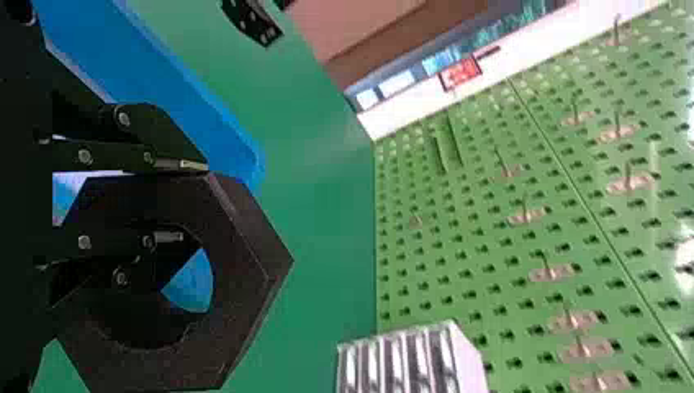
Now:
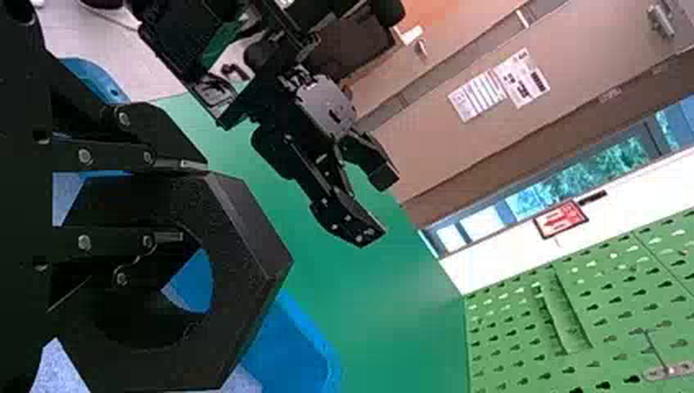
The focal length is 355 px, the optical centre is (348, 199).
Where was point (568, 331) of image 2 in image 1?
[449, 157]
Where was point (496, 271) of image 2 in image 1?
[402, 119]
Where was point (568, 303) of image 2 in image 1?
[453, 138]
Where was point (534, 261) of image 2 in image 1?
[433, 108]
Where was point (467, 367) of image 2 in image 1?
[373, 193]
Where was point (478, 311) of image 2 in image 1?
[384, 152]
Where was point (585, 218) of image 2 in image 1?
[479, 71]
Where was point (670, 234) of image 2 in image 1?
[532, 78]
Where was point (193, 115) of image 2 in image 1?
out of view
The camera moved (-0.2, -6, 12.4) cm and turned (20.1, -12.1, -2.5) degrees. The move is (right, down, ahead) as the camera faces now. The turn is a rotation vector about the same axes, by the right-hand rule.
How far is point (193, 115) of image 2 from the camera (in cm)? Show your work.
Same point in image 1: out of view, so can't triangulate
Estimated depth ~ 55.9 cm
